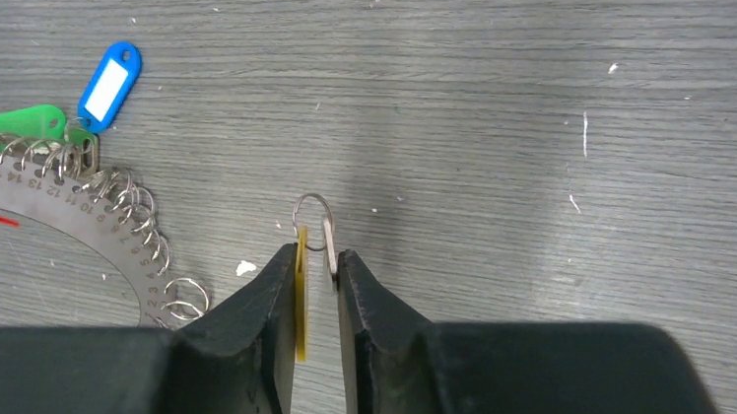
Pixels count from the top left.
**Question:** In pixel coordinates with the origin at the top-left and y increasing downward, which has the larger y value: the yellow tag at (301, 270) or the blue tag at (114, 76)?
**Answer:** the yellow tag

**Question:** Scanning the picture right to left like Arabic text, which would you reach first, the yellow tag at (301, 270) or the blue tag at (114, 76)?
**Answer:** the yellow tag

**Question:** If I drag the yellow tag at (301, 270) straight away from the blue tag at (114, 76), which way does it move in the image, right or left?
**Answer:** right

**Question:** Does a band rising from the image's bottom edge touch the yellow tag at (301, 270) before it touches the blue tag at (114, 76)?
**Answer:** yes

